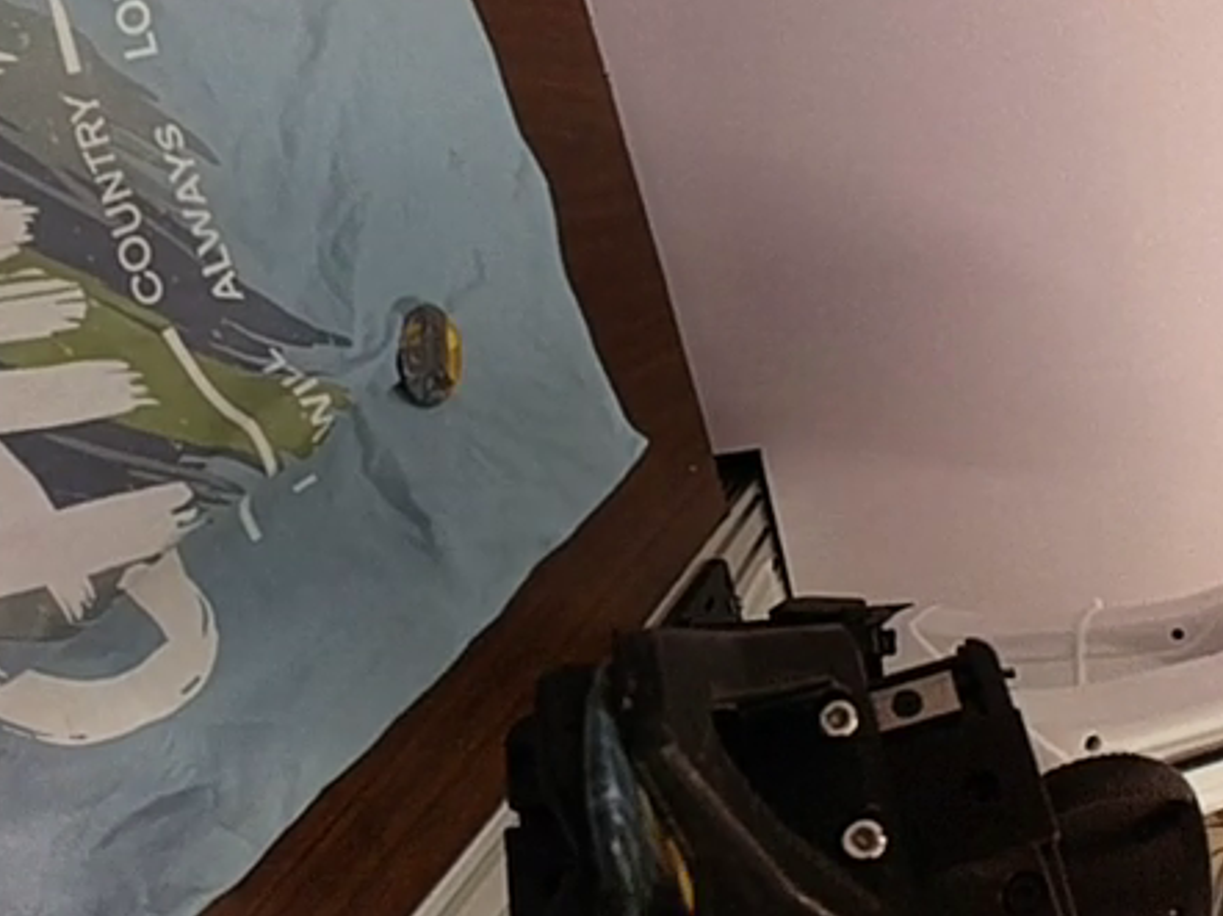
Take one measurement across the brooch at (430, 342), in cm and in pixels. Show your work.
Actual span: about 4.4 cm
Endpoints: (430, 305), (430, 408)
Span in the image = 408 - 305 = 103 px
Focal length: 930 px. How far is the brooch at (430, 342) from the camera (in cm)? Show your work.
Depth = focal length * actual span / span in the image = 930 * 4.4 / 103 = 39.7 cm
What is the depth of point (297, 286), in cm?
32.9
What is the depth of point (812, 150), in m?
0.632
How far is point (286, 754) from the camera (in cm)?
28.4
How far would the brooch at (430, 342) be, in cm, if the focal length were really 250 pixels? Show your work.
Depth = focal length * actual span / span in the image = 250 * 4.4 / 103 = 10.7 cm
